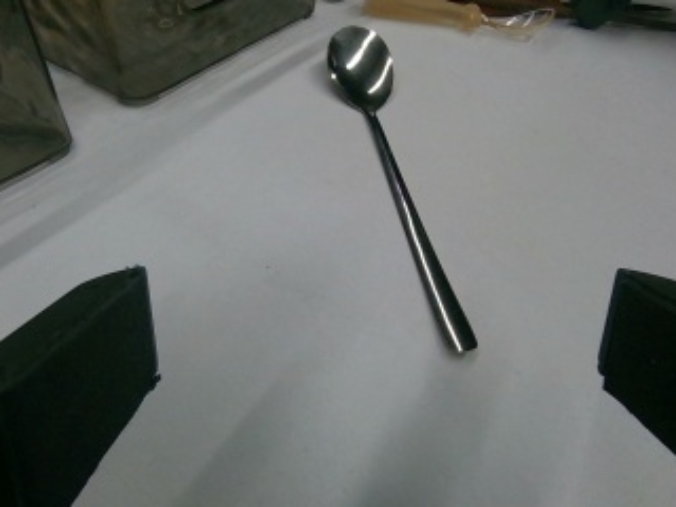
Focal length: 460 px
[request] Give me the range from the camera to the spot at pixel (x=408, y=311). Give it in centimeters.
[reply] 15.7
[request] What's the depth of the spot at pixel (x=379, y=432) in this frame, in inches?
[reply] 5.1
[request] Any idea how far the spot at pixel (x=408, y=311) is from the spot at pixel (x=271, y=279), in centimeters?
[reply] 4.8
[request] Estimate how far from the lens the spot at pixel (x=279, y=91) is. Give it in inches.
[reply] 9.1
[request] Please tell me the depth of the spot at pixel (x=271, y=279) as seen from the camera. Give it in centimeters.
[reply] 15.8
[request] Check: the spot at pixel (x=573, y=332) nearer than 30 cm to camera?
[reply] yes
